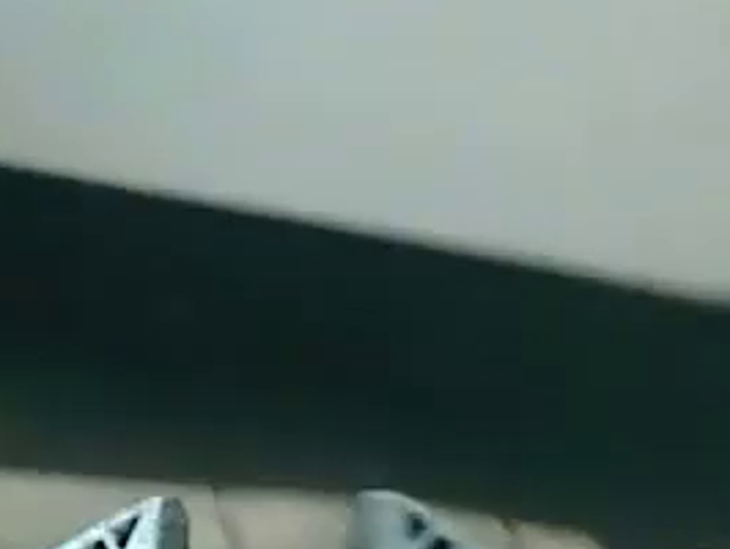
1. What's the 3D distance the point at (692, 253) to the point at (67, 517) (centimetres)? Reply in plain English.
roughly 24.3cm
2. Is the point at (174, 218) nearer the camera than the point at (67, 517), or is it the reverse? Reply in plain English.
The point at (67, 517), by the look of it.
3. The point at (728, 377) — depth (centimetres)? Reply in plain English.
Estimated at 46.0cm.
